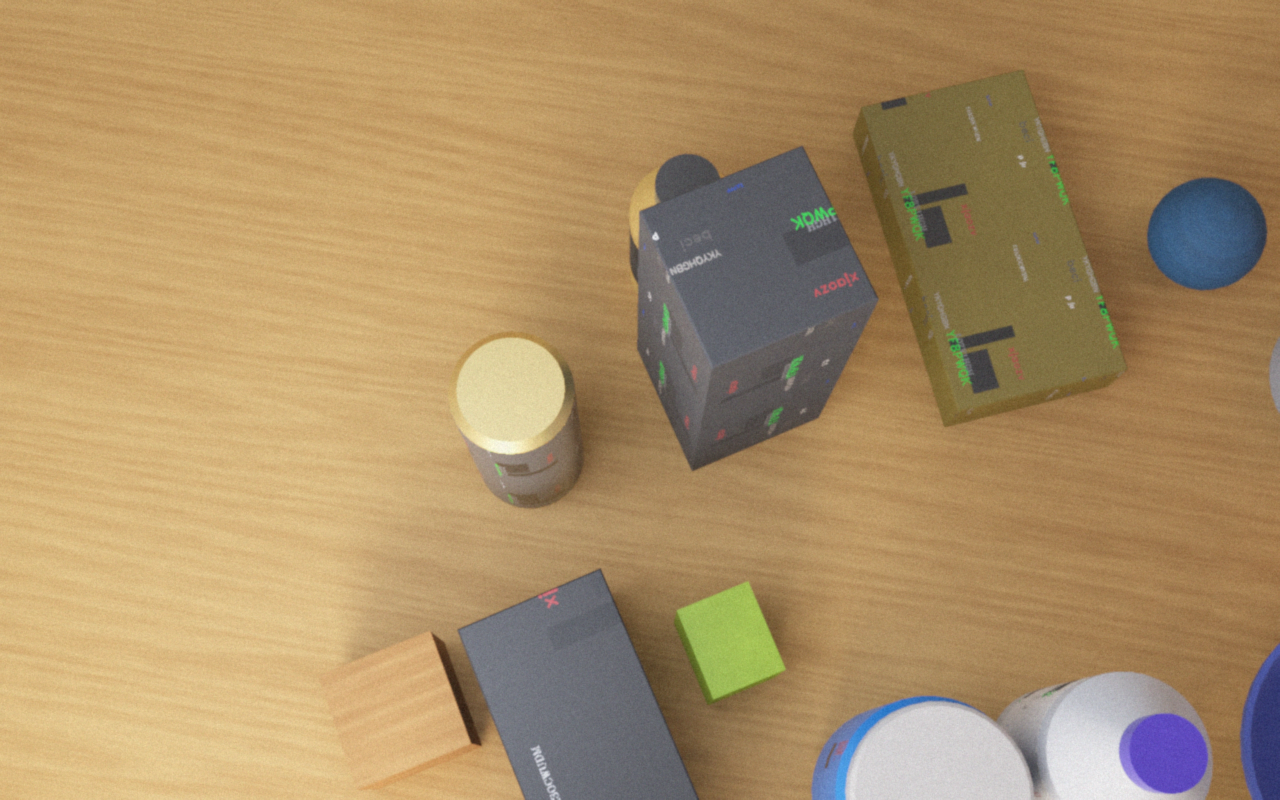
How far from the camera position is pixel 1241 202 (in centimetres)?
72.3

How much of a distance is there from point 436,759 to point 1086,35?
513 mm

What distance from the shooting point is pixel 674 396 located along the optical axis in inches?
27.27

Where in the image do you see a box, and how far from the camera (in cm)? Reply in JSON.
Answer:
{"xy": [747, 305], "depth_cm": 56.6}

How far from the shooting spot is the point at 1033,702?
2.179 feet

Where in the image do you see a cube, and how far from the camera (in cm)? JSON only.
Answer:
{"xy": [399, 711], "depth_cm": 66.0}

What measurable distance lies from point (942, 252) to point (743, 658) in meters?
0.228

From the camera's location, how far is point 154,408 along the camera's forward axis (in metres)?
0.750

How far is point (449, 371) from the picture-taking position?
29.77 inches

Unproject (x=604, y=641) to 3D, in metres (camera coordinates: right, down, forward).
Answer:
(-0.016, 0.106, 0.645)

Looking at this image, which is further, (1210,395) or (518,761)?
(1210,395)

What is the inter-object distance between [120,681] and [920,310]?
433mm

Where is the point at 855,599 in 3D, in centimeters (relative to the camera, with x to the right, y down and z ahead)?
(10.6, 9.8, 72.8)

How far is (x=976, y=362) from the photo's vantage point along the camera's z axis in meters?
0.723

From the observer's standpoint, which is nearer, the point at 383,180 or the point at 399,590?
the point at 399,590

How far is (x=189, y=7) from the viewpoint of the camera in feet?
2.649

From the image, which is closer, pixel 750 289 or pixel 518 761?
pixel 750 289

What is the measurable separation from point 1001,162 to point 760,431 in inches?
7.38

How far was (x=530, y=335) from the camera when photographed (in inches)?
24.58
